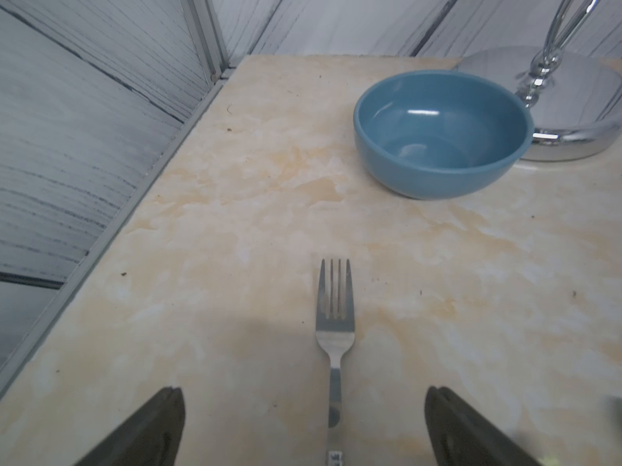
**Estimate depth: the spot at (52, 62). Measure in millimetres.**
226

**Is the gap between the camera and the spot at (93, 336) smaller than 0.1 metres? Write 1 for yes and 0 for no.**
0

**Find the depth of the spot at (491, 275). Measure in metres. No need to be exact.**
0.17

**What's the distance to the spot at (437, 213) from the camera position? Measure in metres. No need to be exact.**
0.20

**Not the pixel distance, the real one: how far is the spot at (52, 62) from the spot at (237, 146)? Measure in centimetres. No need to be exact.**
18

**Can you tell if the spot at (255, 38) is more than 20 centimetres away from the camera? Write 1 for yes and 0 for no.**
1

